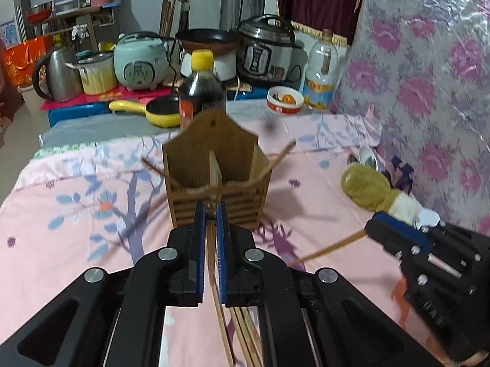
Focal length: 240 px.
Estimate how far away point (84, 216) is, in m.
0.39
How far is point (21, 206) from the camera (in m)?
0.39
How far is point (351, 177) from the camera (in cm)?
40.5
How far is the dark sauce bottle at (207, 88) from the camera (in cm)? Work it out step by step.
Actual span ≈ 6.6 cm
Edge pixels: (179, 90), (223, 87)
Span in the image = √((223 − 179)² + (90 − 87)²) = 44 px
Distance = focal length × actual span ÷ span in the image = 240 × 6.6 ÷ 44 = 36.0 cm
